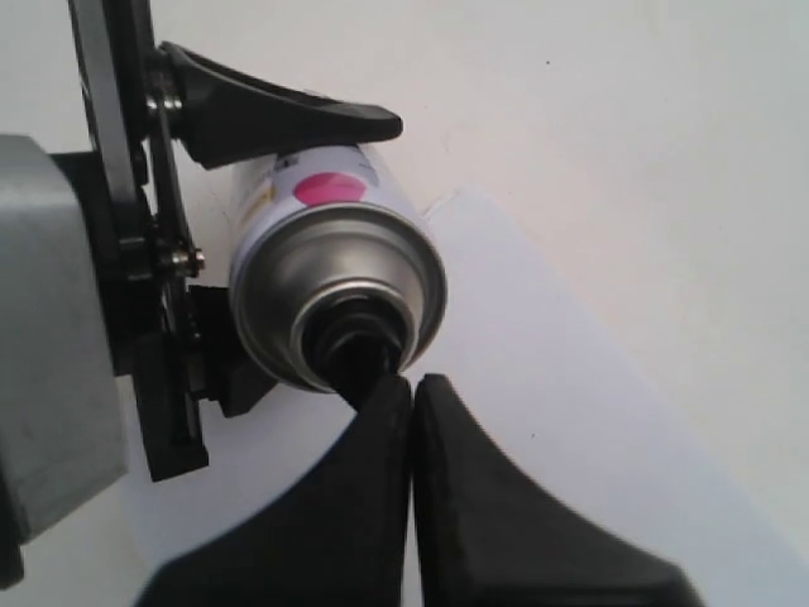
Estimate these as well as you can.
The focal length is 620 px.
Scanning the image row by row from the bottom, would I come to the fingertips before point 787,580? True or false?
False.
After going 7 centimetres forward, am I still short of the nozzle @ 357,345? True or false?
False.
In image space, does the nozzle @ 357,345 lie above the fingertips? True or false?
True.
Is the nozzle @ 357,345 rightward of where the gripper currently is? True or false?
False.
